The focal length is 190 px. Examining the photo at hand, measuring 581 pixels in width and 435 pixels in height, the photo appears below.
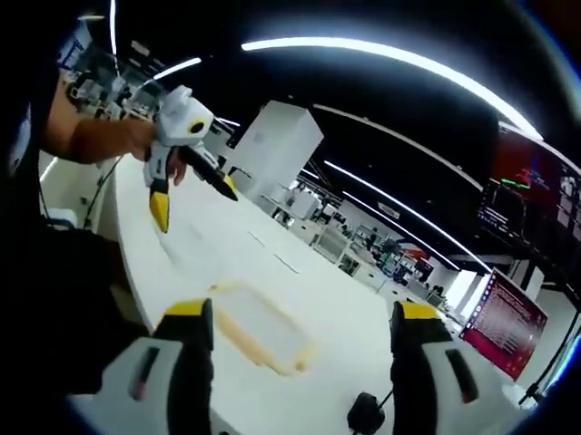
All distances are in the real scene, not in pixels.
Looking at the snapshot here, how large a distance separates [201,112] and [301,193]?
2.84 m

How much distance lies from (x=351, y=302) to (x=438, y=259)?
5.45 meters

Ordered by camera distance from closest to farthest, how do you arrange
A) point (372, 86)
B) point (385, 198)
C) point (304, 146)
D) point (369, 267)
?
point (372, 86) < point (369, 267) < point (304, 146) < point (385, 198)

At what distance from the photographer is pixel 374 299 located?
100.3cm

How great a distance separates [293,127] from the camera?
3.26 m

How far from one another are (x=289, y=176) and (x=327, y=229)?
1714mm

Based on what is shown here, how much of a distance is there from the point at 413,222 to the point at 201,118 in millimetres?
5569

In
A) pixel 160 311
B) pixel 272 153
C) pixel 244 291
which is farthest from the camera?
pixel 272 153

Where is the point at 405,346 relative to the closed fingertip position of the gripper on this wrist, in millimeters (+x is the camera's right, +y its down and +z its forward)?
(35, 1, -66)

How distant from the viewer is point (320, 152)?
5243 mm

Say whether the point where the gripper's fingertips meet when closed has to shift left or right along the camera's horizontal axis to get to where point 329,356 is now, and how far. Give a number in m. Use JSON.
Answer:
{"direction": "right", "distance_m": 0.051}

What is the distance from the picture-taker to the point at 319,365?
28.5cm

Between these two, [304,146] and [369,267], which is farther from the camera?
[304,146]

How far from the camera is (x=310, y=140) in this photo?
3816 millimetres

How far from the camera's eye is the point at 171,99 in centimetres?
18.1

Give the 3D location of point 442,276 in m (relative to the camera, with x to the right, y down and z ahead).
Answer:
(4.229, 1.693, 4.375)

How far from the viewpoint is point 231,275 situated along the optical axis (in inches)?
16.67

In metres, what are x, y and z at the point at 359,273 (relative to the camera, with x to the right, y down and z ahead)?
(0.764, 0.695, 2.360)

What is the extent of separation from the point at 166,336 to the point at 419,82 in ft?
8.09

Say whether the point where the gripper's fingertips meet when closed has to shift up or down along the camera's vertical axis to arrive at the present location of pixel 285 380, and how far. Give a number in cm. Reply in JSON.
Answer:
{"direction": "down", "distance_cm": 19.2}

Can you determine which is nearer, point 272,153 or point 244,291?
point 244,291

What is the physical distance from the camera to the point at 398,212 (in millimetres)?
4758

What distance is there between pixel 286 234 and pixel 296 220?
1615 millimetres

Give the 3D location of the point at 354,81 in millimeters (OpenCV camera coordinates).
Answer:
(728, -1881, 2011)

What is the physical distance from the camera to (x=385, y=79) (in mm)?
1674

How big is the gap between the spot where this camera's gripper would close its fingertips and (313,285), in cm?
58.8
